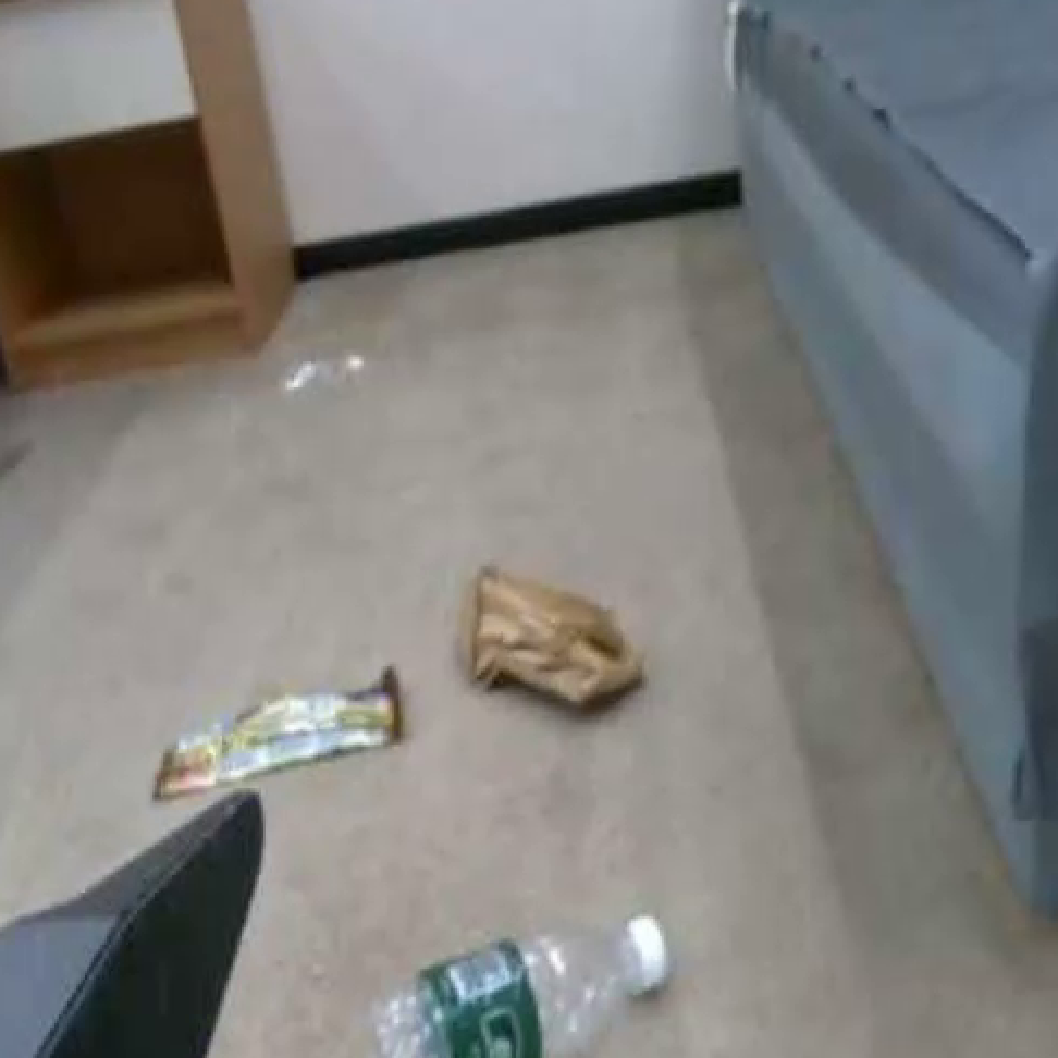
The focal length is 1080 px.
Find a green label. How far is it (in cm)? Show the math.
Location: (488, 1017)
Edge pixels: (443, 1038), (536, 1014)
Apparent size = sqrt((536 - 443)^2 + (1038 - 1014)^2) = 96 px
Real size: about 5.1 cm
Distance = focal length * real size / apparent size = 1080 * 5.1 / 96 = 57.4 cm
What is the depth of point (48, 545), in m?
1.253
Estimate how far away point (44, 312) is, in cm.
173.3
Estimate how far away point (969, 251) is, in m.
0.615
